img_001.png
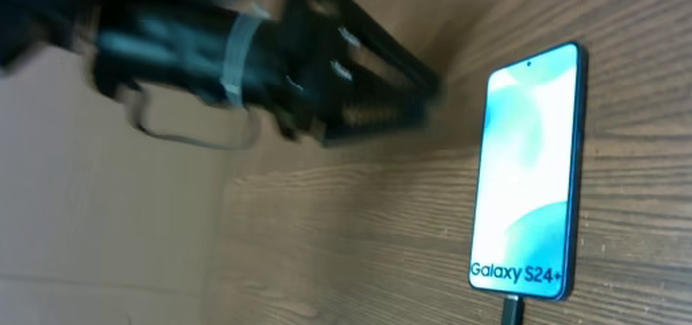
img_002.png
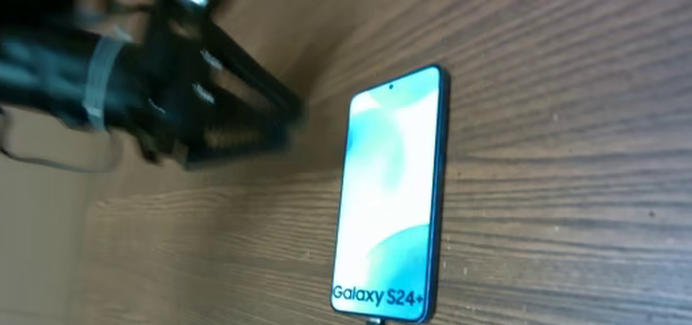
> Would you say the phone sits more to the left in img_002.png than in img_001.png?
Yes.
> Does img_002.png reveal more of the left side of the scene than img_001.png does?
No.
